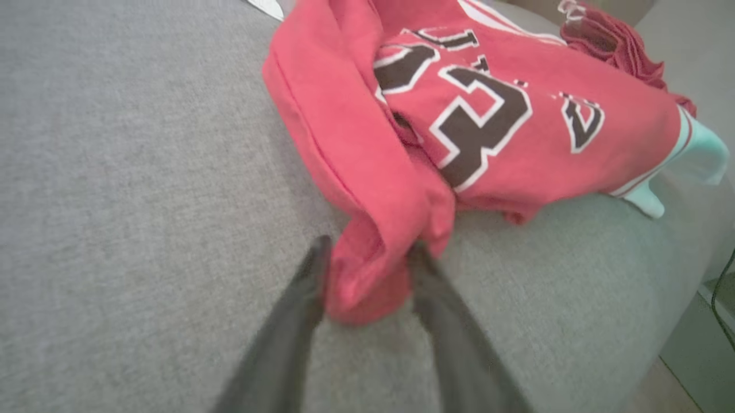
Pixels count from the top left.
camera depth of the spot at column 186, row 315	9.3 centimetres.
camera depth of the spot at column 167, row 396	8.2 centimetres.
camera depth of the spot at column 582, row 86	18.5 centimetres.
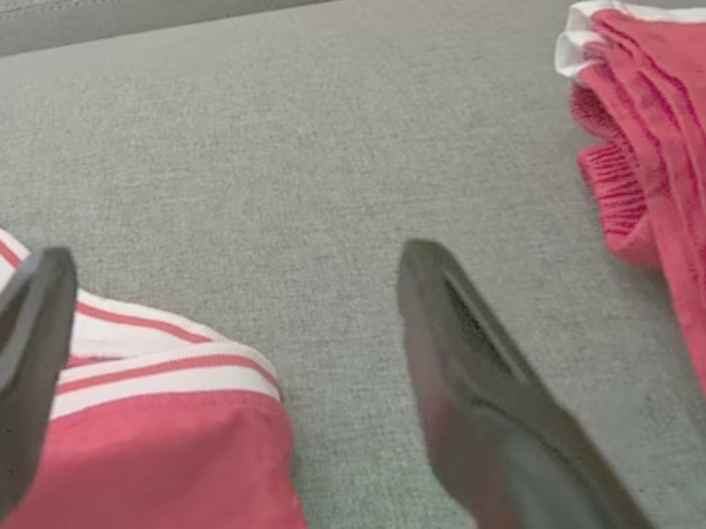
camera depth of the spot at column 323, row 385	23.0 centimetres.
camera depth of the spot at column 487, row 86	34.3 centimetres.
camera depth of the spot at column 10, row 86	38.0 centimetres.
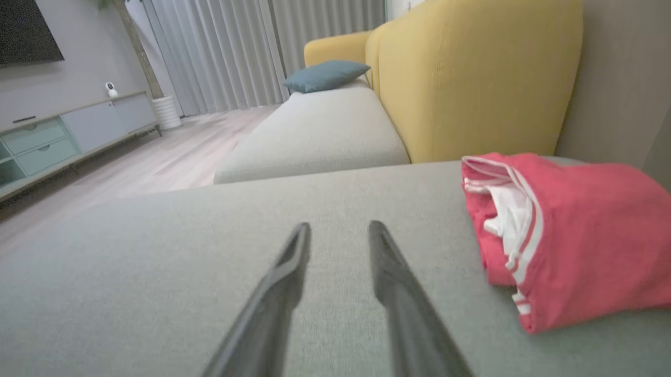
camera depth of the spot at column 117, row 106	234.5 centimetres.
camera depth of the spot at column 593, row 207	21.0 centimetres.
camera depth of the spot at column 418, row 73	58.1 centimetres.
